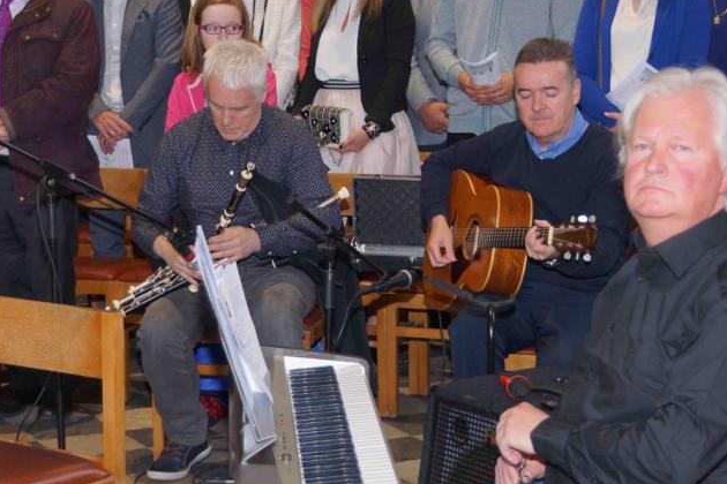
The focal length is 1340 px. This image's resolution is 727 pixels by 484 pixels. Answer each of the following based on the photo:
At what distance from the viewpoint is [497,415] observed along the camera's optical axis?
2.96 m

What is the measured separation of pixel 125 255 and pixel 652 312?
396cm

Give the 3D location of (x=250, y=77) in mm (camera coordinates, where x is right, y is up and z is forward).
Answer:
(-353, 516, 4222)

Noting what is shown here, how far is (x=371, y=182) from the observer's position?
16.2 ft

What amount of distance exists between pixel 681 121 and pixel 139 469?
9.19ft

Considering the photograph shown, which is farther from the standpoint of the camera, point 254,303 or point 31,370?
point 31,370

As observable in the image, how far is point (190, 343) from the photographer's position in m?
4.32

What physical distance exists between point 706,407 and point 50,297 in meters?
3.43

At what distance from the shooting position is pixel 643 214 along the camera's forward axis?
2162 millimetres

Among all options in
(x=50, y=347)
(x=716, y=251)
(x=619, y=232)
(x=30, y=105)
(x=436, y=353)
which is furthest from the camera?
(x=436, y=353)

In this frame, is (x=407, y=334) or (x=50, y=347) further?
(x=407, y=334)

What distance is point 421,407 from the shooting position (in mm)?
5262

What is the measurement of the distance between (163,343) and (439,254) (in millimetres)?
932

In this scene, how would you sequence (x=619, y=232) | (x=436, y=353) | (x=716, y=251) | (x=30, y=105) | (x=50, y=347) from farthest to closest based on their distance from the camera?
(x=436, y=353), (x=30, y=105), (x=619, y=232), (x=50, y=347), (x=716, y=251)

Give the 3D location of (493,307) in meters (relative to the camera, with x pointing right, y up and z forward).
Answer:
(0.35, -0.18, 3.60)

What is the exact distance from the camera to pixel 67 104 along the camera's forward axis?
491 cm

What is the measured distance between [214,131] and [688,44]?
5.54 feet

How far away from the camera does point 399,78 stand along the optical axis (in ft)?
18.0

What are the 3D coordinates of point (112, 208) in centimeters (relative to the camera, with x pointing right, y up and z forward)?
(-97, 13, 518)

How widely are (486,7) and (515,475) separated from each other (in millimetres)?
3167

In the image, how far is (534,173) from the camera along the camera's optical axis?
412 centimetres

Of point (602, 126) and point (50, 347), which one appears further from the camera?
point (602, 126)

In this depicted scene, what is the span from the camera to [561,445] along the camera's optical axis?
6.89 feet
